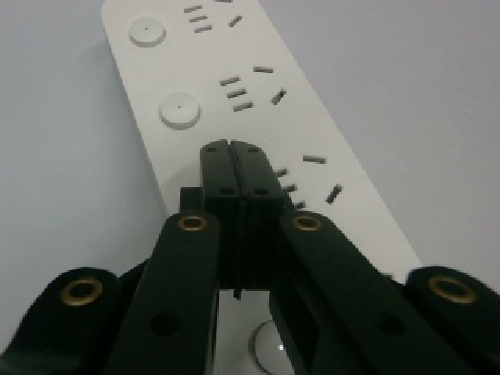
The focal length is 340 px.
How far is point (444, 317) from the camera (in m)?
0.055
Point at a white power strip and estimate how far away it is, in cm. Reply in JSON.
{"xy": [217, 86], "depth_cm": 13.2}
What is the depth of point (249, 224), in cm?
8.2
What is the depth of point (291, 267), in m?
0.071
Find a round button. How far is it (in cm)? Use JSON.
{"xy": [180, 107], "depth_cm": 12.6}
